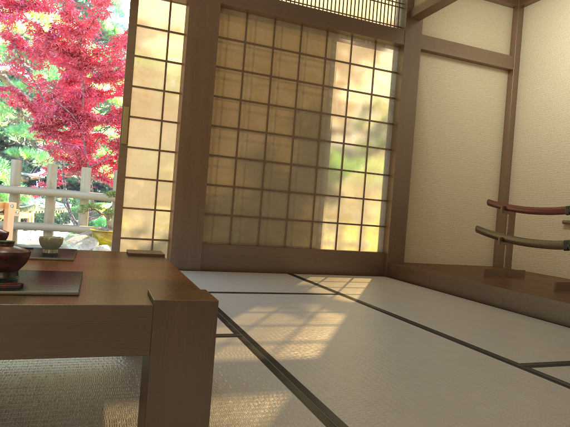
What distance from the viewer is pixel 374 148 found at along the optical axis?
473 centimetres

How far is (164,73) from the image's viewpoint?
4.13 meters

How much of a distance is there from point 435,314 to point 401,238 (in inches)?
73.9

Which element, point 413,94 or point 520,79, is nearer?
point 413,94

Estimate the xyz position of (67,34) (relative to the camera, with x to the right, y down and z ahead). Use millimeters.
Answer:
(-2638, -2172, 5992)

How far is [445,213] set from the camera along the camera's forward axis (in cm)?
504

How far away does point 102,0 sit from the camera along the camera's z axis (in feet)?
17.7

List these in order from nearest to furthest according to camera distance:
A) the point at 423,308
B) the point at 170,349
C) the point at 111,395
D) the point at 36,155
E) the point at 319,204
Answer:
the point at 170,349
the point at 111,395
the point at 423,308
the point at 319,204
the point at 36,155

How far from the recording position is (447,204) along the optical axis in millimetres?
5041

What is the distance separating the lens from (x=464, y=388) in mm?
1644

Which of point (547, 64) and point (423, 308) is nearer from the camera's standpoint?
point (423, 308)

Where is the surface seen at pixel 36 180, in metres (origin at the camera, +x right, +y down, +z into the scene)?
(-4.68, -0.62, 9.29)

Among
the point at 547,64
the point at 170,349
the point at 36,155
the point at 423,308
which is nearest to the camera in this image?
the point at 170,349

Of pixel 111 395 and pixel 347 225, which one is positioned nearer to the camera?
pixel 111 395

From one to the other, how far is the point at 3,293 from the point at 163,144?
3310mm

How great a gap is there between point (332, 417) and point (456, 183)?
4.17 metres

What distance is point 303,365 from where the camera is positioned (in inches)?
69.5

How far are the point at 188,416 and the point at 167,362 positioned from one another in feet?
0.40

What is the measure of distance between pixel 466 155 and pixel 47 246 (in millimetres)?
4453

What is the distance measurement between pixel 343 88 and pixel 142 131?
1.86m

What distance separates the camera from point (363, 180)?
4.71 meters

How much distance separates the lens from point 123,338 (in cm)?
95

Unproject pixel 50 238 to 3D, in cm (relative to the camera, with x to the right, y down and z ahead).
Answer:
(-76, 8, 160)
